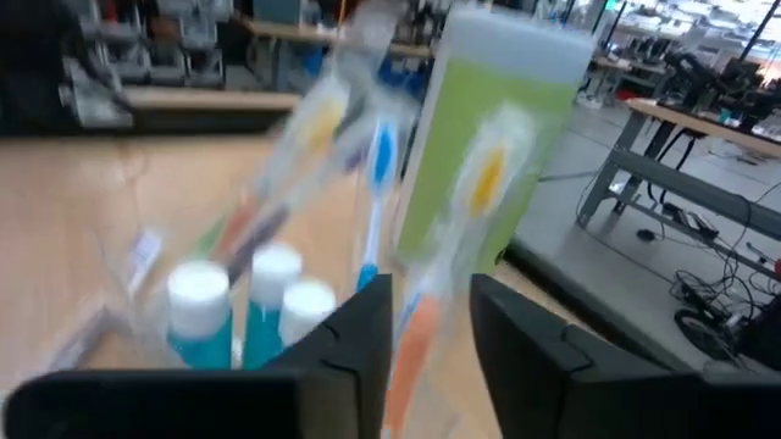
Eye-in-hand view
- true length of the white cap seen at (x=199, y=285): 32 mm
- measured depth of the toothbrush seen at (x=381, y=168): 175 mm
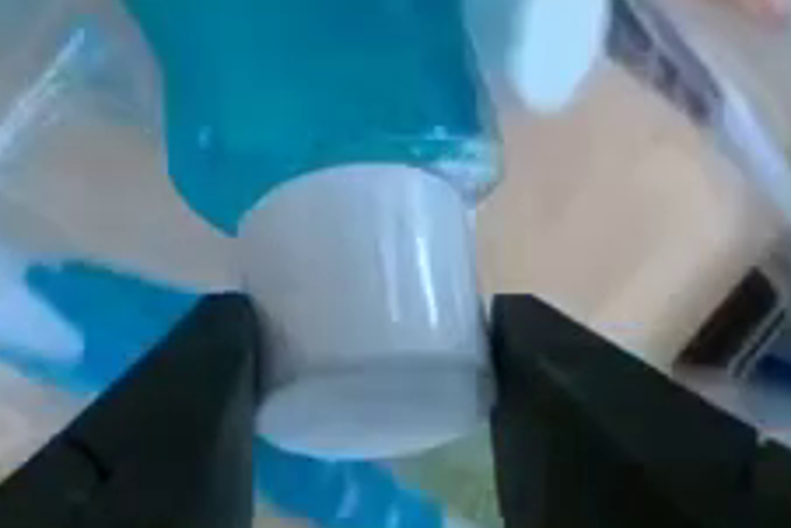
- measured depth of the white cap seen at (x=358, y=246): 101 mm
